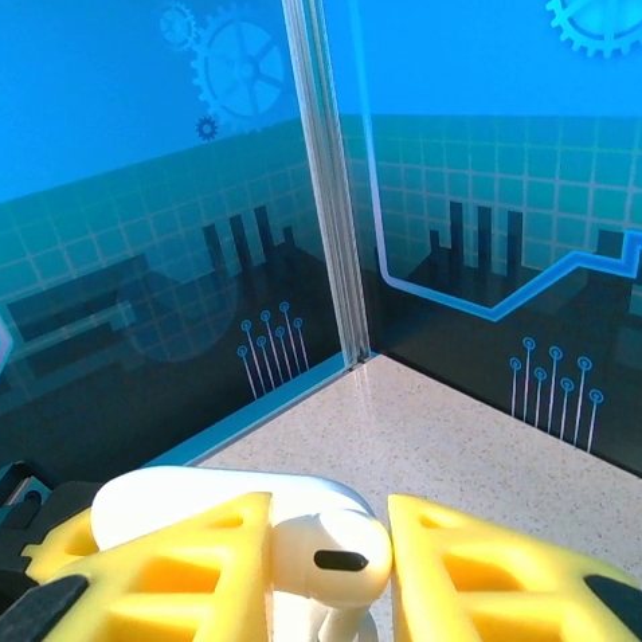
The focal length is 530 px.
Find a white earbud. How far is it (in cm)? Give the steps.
Position in the image: (329, 555)
Endpoints: (332, 511), (332, 606)
Apparent size = 606 − 511 = 95 px
Actual size ≈ 1.5 cm
Depth = focal length × actual size ÷ apparent size = 530 × 1.5 ÷ 95 = 8.4 cm
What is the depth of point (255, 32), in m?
0.701
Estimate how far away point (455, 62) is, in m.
0.595
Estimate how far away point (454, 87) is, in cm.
61.0
